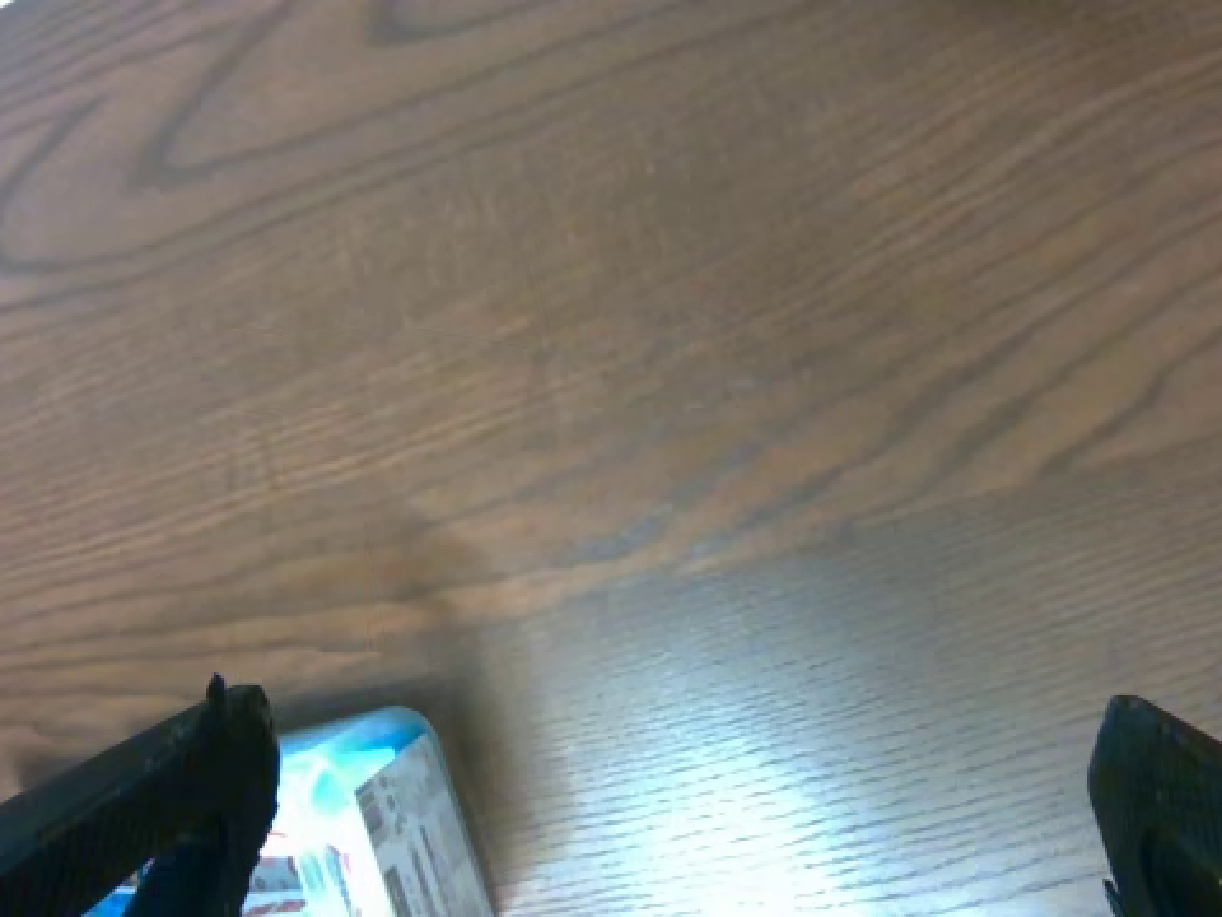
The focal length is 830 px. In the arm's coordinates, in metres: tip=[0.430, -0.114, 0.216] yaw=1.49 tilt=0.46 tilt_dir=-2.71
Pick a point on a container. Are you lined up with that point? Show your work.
Container: at (372, 813)
Spot straight below the gripper: (826, 532)
Offset right in the picture ~ -0.164 m
Offset up in the picture ~ -0.108 m
Picture right, in the arm's axes = (cos(yaw), sin(yaw)) = (cos(1.49), sin(1.49)) = (0.081, 0.997)
Picture up, in the arm's axes = (-sin(yaw), cos(yaw)) = (-0.997, 0.081)
Move = offset right * picture right + offset up * picture up = -0.164 * (0.081, 0.997) + (-0.108) * (-0.997, 0.081) = (0.094, -0.172) m
Target = tip + move = (0.430, -0.114) + (0.094, -0.172) = (0.524, -0.286) m
Distance to move = sqrt(0.094**2 + (-0.172)**2) = 0.196 m
Lined up (within 0.02 m)? 0.196 >= 0.02, so no
